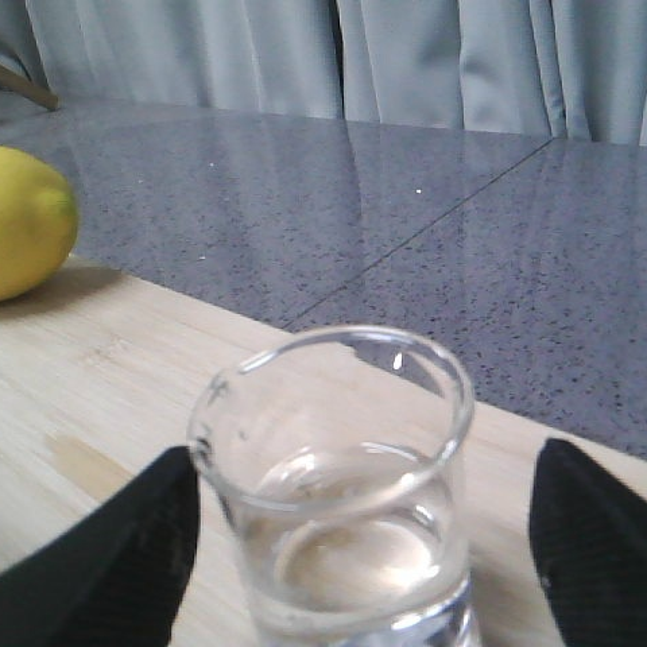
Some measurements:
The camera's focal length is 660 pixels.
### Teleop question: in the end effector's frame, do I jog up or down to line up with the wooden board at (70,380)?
The gripper should go down.

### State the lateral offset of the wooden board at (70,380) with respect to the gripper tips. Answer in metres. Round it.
0.11 m left, roughly.

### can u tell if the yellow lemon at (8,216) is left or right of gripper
My answer: left.

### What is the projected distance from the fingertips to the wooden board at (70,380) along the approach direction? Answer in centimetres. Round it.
About 11 cm, forward only.

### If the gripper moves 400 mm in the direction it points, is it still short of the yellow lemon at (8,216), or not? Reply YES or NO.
NO

